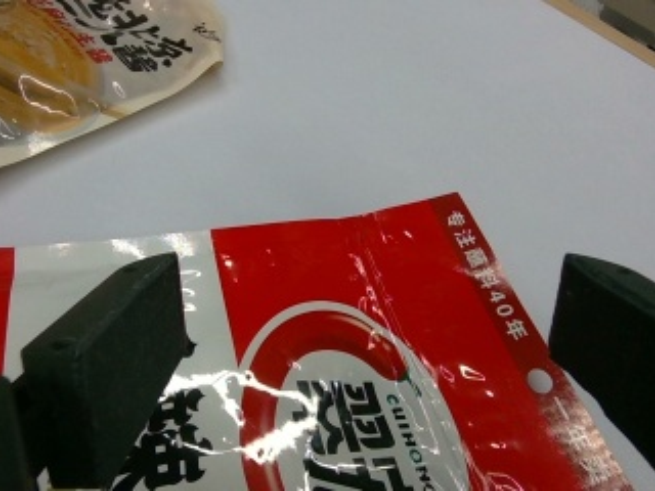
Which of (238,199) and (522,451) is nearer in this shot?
(522,451)

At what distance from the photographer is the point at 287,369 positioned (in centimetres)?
13.4

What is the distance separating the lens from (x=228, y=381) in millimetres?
127

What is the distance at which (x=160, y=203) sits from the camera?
0.517 ft

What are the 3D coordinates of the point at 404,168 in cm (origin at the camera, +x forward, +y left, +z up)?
(19.7, -3.4, 3.4)

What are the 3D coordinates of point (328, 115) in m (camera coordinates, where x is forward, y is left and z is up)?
(0.205, 0.000, 0.060)

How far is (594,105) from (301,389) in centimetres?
25.2

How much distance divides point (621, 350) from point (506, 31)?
278mm

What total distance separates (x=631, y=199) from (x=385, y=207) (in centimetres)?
13.8

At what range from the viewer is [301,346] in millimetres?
139

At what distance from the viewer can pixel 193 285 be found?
14.2 centimetres

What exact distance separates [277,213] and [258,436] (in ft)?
0.26

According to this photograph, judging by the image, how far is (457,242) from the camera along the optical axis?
6.76 inches

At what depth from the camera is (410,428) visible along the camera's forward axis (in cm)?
13.2

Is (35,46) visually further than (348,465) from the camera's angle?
Yes

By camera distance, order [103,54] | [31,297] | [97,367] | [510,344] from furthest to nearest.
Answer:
[103,54] → [510,344] → [31,297] → [97,367]

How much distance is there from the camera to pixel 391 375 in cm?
14.0

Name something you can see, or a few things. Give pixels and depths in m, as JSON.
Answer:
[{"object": "red pouch", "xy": [336, 346], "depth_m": 0.141}]
